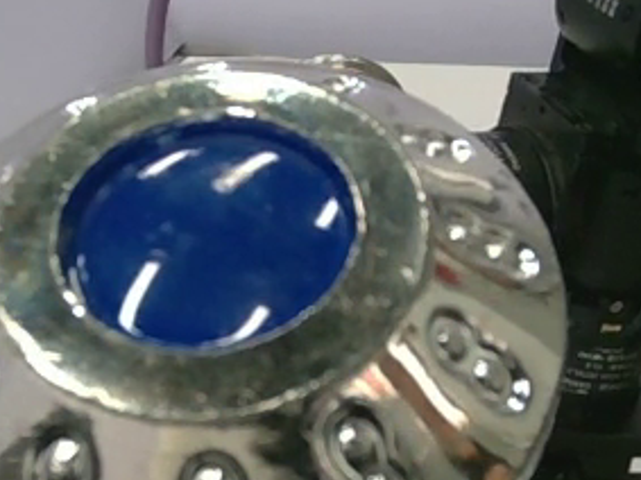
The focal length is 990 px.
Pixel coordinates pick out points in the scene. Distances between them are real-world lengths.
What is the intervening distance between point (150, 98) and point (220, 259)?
0.68 inches

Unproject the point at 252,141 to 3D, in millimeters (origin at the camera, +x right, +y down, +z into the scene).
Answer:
(-5, -7, 76)

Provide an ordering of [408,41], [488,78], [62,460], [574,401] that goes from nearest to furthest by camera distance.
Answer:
1. [62,460]
2. [574,401]
3. [488,78]
4. [408,41]

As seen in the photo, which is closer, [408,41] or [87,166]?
[87,166]

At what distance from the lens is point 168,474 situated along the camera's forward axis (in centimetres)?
6.0

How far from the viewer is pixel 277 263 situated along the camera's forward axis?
6.8 cm

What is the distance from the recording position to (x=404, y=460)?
0.199 feet

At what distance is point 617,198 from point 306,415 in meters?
0.29

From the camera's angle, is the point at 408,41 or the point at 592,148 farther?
the point at 408,41

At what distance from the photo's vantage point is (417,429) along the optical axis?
0.06 metres

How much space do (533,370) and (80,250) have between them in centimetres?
3.3

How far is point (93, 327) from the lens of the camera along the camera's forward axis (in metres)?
0.07

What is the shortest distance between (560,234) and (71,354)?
0.946ft

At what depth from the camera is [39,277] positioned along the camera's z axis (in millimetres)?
69

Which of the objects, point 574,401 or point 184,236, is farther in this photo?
point 574,401

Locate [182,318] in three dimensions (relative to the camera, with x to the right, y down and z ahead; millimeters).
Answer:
(-9, 5, 67)

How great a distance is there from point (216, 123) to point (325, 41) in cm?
97.1

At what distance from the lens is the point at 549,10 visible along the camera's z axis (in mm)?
884

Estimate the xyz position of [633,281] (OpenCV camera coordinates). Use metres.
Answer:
(0.111, 0.015, 0.348)

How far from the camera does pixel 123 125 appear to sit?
3.04 inches

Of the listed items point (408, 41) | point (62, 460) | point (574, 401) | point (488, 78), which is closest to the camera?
point (62, 460)

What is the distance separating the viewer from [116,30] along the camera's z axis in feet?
3.36
